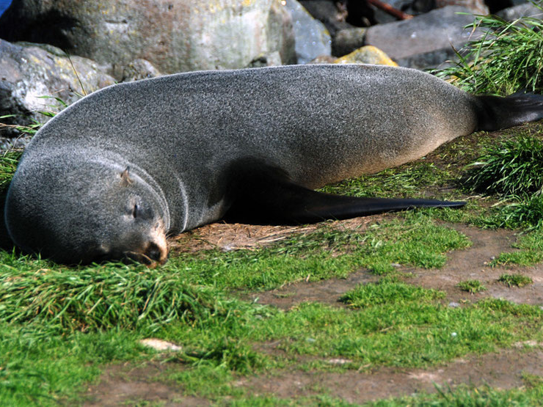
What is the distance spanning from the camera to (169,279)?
310 inches

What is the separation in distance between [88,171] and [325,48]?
72.9 ft

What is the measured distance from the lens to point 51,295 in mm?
7510

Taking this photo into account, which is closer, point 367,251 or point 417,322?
point 417,322

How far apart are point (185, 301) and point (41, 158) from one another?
311 centimetres

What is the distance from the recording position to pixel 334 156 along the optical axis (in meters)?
13.0

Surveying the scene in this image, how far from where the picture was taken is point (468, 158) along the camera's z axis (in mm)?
13323

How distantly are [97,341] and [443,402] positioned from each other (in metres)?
2.07

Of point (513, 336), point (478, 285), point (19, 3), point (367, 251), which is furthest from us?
point (19, 3)

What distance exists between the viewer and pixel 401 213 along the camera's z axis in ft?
35.9

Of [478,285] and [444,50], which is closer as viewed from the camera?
[478,285]

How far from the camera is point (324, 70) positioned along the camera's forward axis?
13.5m

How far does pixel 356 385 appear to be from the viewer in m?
6.04

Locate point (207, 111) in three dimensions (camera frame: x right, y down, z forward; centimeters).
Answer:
(-55, -79, 1210)

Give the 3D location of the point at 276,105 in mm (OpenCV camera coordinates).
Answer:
(43, -878, 12680)

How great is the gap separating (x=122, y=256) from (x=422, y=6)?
97.6 feet

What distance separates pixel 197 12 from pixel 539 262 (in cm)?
1217

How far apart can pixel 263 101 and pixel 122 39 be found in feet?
24.0

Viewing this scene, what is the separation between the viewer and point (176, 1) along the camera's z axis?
65.4 ft

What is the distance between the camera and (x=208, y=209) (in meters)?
11.7

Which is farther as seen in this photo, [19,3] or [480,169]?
[19,3]

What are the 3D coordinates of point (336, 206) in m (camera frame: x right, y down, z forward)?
(0.51, 0.02, 10.97)

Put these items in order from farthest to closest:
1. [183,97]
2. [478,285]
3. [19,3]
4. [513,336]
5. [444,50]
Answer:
[444,50] → [19,3] → [183,97] → [478,285] → [513,336]
